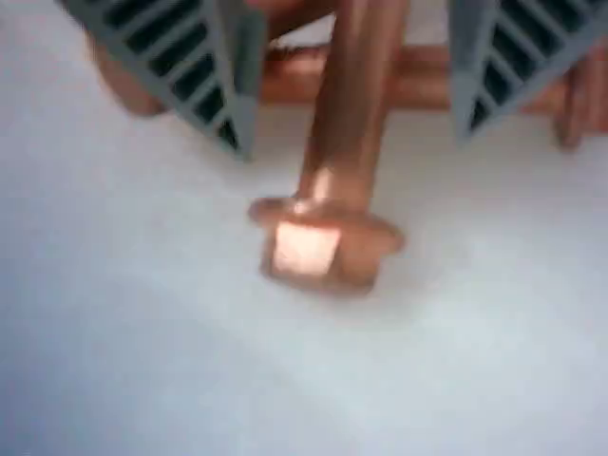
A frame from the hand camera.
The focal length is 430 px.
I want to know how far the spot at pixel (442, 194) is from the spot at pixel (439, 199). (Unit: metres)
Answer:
0.002
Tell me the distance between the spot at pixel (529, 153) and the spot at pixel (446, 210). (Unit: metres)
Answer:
0.031
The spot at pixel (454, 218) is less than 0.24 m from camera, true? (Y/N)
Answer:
Y
